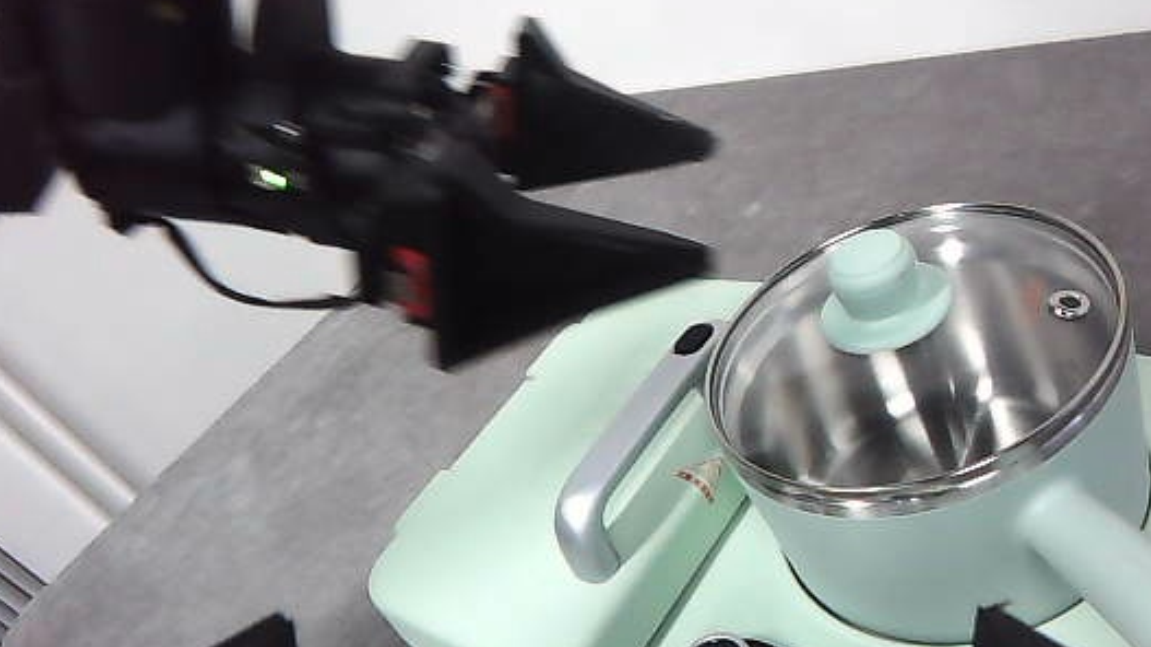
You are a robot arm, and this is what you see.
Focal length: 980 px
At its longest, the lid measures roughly 156 mm.
